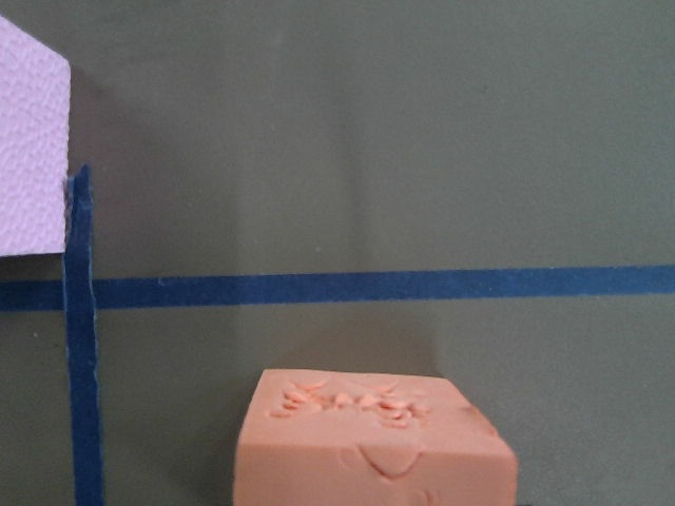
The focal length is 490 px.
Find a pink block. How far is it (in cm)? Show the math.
Pixel: (34, 73)
Edge pixels: (35, 40), (35, 253)
Apparent span = 253 - 40 = 213 px
True span ≈ 5.9 cm
Distance = focal length * true span / apparent span = 490 * 5.9 / 213 = 13.6 cm
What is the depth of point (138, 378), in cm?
16.1
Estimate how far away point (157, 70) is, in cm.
15.7
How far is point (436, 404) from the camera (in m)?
0.14
